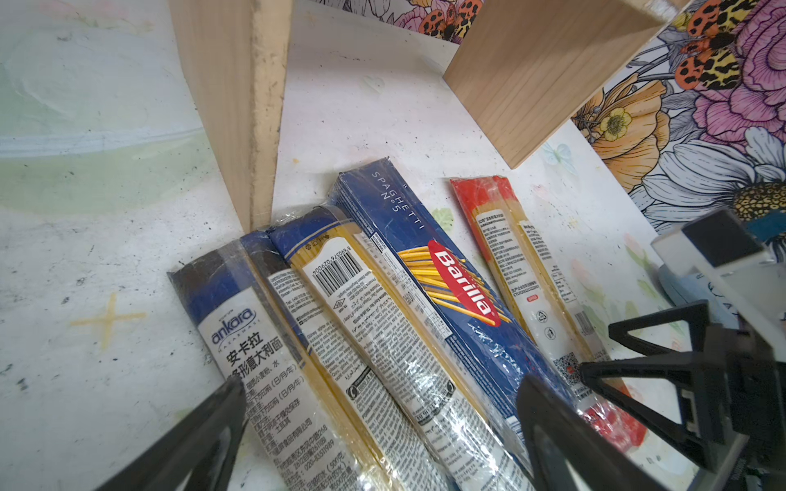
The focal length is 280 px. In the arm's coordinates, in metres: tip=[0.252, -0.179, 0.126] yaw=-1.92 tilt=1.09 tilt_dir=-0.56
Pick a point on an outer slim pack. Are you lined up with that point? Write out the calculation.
Outer slim pack: at (479, 334)
Spot straight below the gripper: (328, 411)
Offset right in the picture ~ 0.111 m
Offset up in the picture ~ 0.048 m
Picture right, in the arm's axes = (cos(yaw), sin(yaw)) = (cos(-1.92), sin(-1.92)) = (-0.342, -0.940)
Picture up, in the arm's axes = (-sin(yaw), cos(yaw)) = (0.940, -0.342)
Move = offset right * picture right + offset up * picture up = 0.111 * (-0.342, -0.940) + 0.048 * (0.940, -0.342) = (0.007, -0.121) m
New position = tip + move = (0.252, -0.179) + (0.007, -0.121) = (0.259, -0.300) m
Length of the move = sqrt(0.007**2 + (-0.121)**2) = 0.121 m
Lined up (within 0.02 m)? 0.121 >= 0.02, so no
